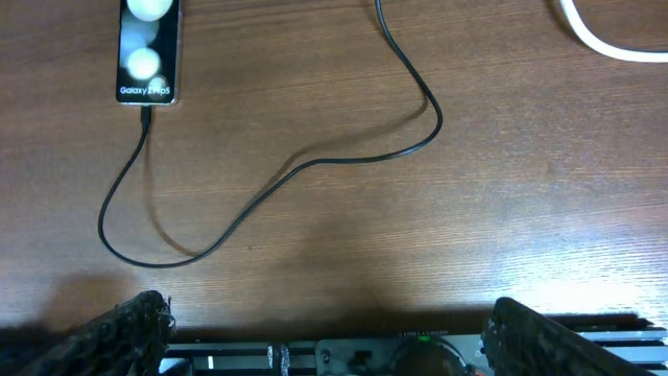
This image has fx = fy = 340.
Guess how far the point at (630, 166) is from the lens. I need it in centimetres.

30.5

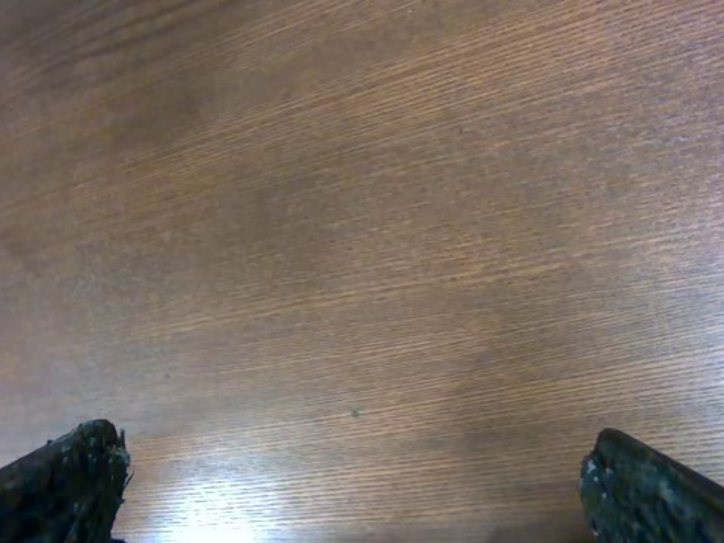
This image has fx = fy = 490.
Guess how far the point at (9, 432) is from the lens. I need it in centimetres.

33.7

